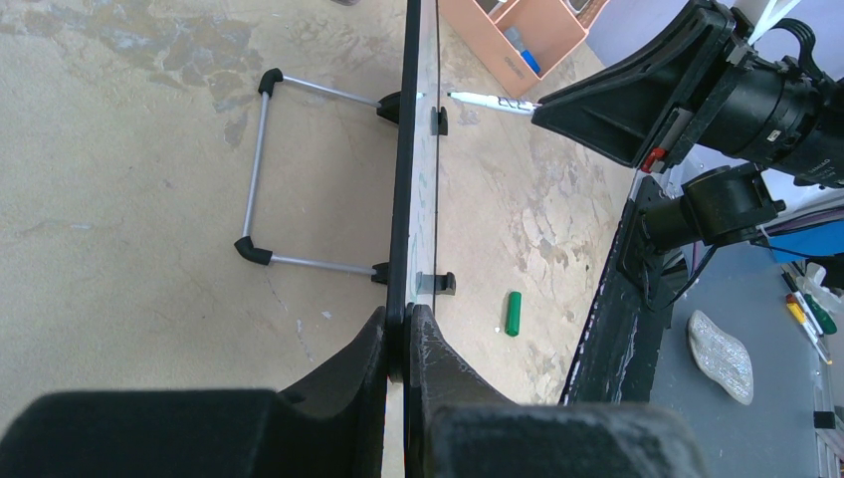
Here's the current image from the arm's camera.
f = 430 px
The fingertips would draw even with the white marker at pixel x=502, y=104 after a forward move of 21.8 centimetres.
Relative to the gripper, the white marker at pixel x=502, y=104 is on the right.
